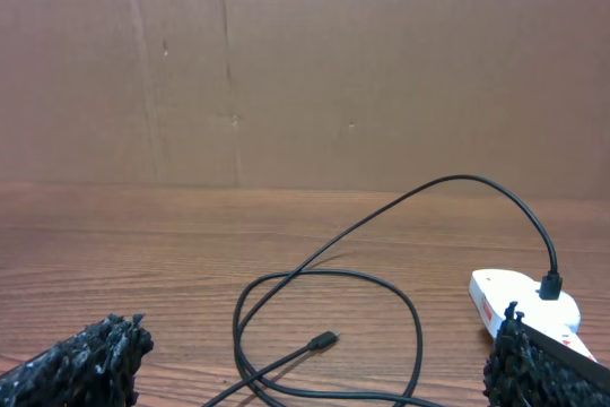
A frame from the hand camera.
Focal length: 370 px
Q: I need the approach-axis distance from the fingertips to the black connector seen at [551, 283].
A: About 17 cm
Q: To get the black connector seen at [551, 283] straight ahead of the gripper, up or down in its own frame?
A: Down
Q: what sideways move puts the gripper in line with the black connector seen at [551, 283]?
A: Right by 18 cm
